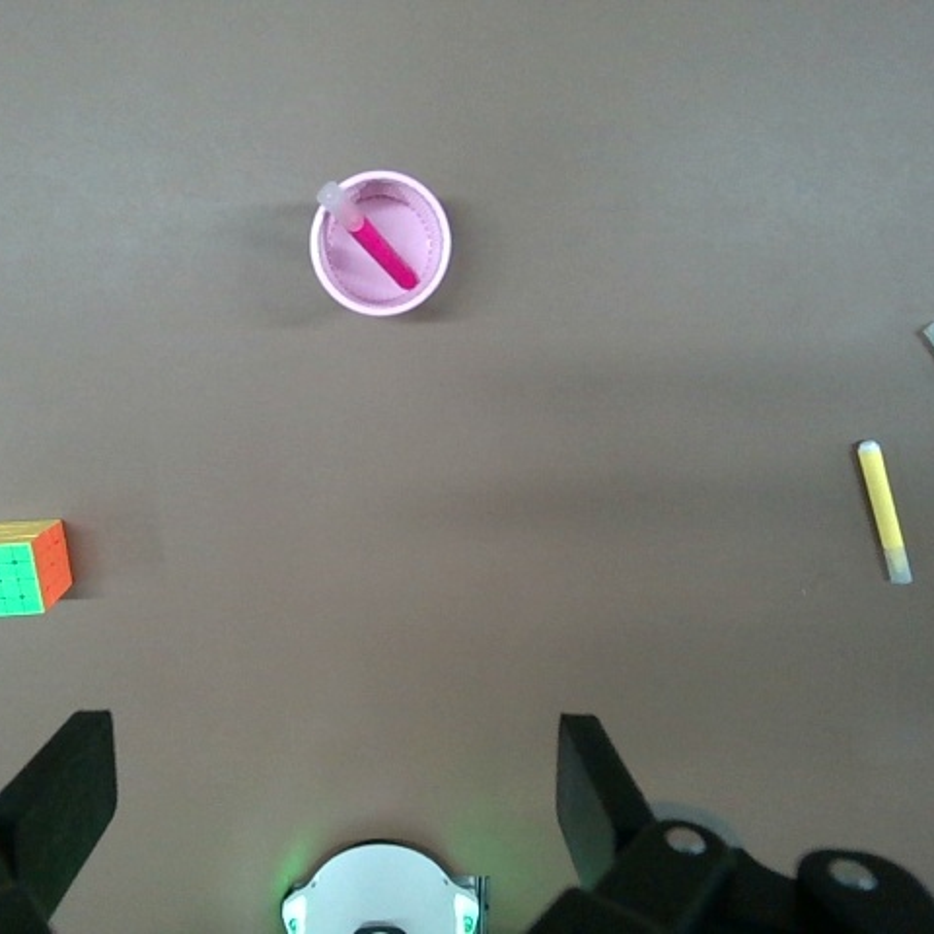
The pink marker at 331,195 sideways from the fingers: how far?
It's 0.022 m to the left.
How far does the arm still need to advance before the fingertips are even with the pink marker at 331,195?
0.317 m.
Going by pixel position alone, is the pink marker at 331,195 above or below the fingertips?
In the photo, the pink marker at 331,195 is above the fingertips.
